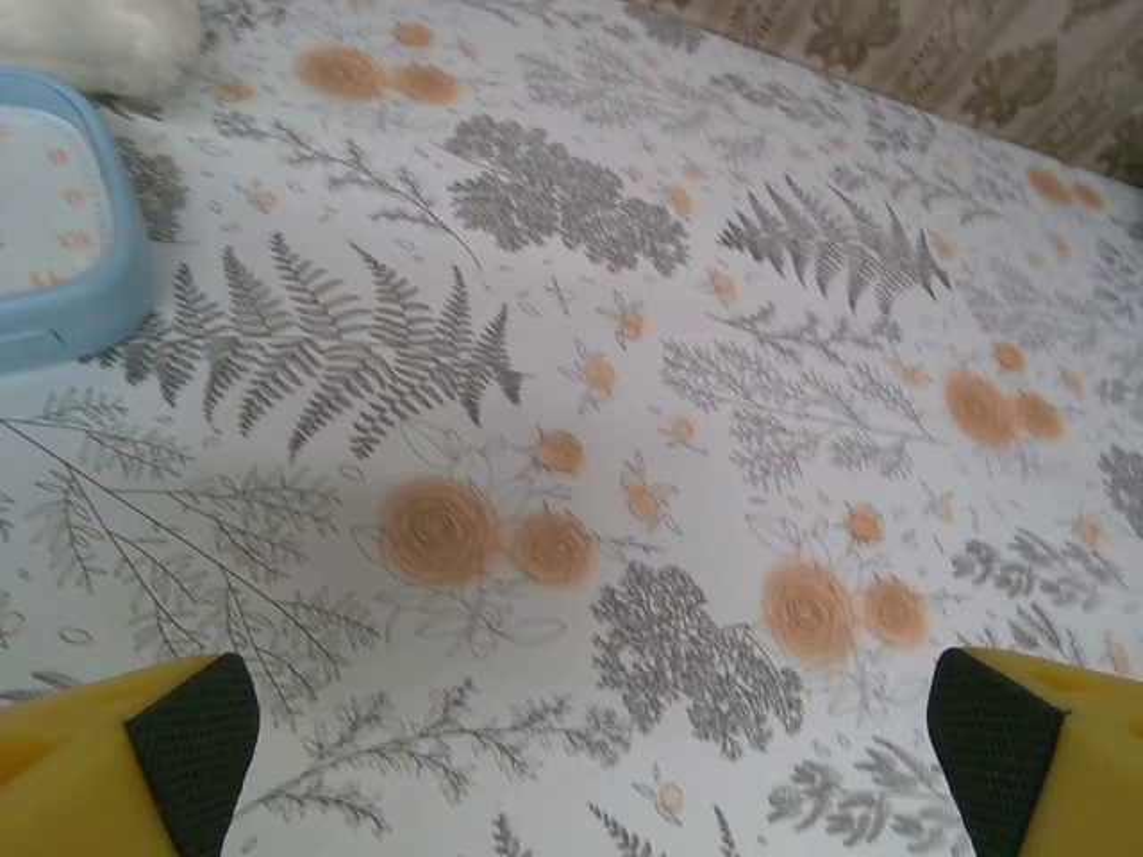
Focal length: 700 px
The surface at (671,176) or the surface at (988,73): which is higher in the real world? the surface at (988,73)
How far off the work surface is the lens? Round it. 23 cm
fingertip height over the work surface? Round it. 14 cm
